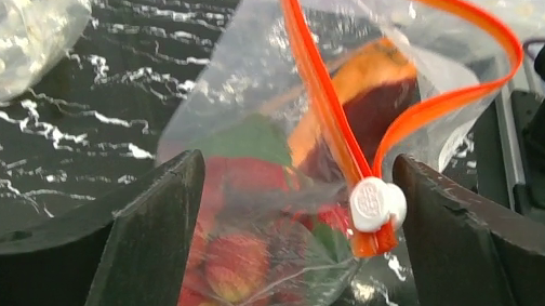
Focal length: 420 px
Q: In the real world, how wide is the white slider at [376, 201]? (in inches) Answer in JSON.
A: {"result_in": 0.6}
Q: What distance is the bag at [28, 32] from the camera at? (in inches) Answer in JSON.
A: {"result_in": 20.9}
